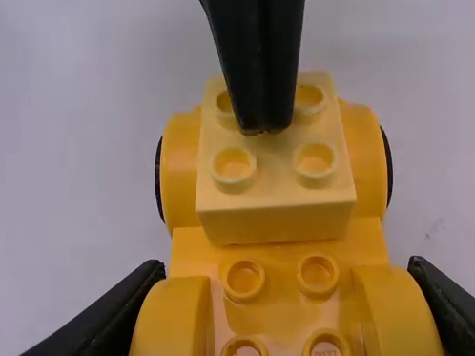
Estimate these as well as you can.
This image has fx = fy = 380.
The move that takes the tool tip to the pale yellow block, in its own frame, is 0.1 inches to the left, 1.3 inches up and 0.3 inches back.
Relative to my fingers, the curved mudguards is on my left.
